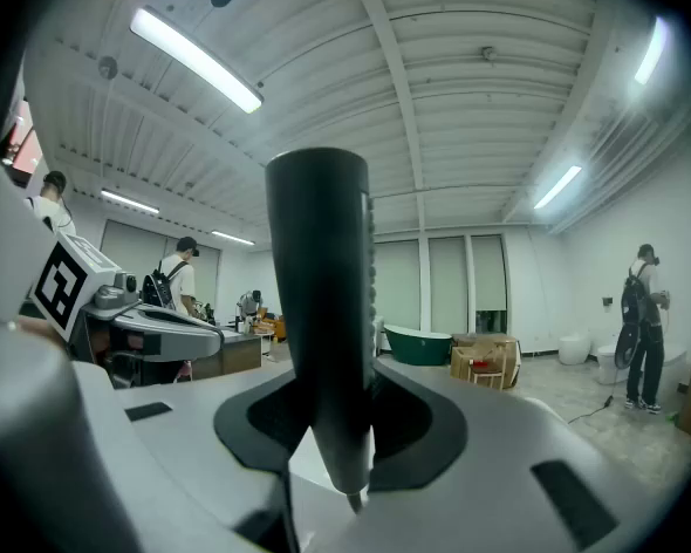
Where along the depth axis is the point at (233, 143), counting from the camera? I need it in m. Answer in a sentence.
Along the camera's viewing axis, the point at (233, 143) is 1.58 metres out.
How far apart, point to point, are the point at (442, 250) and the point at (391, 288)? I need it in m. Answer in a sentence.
distance from the point at (442, 250) to the point at (391, 288) is roughly 1.42 metres
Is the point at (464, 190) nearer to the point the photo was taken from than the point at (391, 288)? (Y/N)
Y
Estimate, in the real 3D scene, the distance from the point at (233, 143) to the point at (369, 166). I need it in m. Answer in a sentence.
The distance from the point at (233, 143) to the point at (369, 166) is 1.73 metres.
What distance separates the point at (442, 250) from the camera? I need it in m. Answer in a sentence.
The z-distance from the camera to the point at (442, 250) is 3.58 metres.
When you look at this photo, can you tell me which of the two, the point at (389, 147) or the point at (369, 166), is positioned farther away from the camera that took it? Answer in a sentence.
Given the point at (389, 147) and the point at (369, 166), the farther one from the lens is the point at (369, 166).
